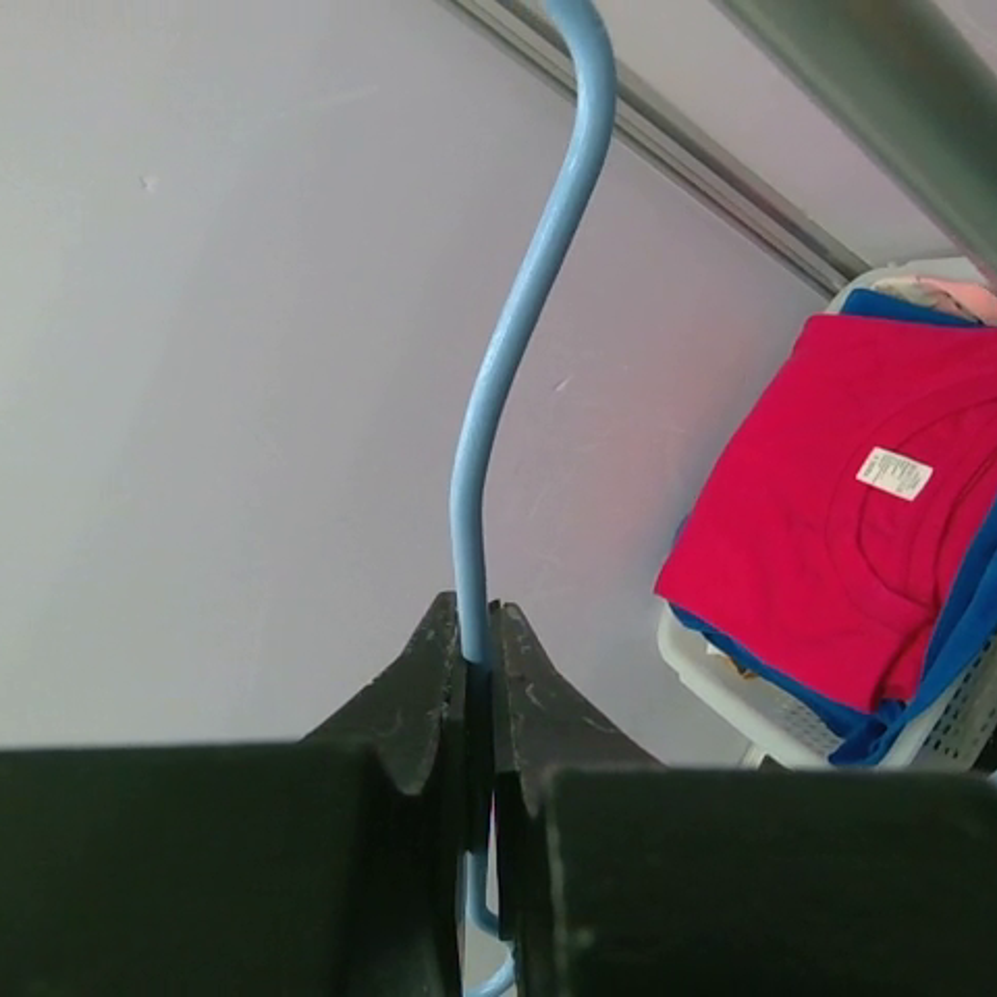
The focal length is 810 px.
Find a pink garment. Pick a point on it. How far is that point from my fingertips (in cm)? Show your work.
Where the fingertips would meet: at (489, 611), depth ≈ 14.9 cm
Pink garment: at (821, 566), depth ≈ 52.5 cm
Ahead = object depth - fingertip depth = 52.5 - 14.9 = 37.6 cm
Right of the fingertips ≈ 21.1 cm
Down from the fingertips ≈ 2.0 cm
Distance = √(ahead² + right² + down²) = √(37.6² + 21.1² + 2.0²) = 43.2 cm
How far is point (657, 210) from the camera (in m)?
0.61
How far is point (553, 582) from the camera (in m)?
0.63
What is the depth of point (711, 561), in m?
0.59
